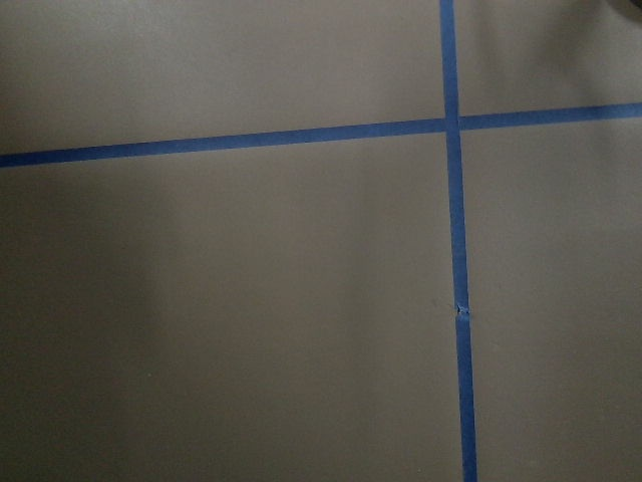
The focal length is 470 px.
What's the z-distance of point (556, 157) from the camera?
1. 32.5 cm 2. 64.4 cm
1
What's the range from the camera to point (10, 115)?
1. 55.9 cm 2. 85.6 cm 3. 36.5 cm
3
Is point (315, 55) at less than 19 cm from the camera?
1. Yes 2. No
2
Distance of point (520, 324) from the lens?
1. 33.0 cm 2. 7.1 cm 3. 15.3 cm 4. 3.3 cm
1
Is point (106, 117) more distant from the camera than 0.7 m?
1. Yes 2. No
2
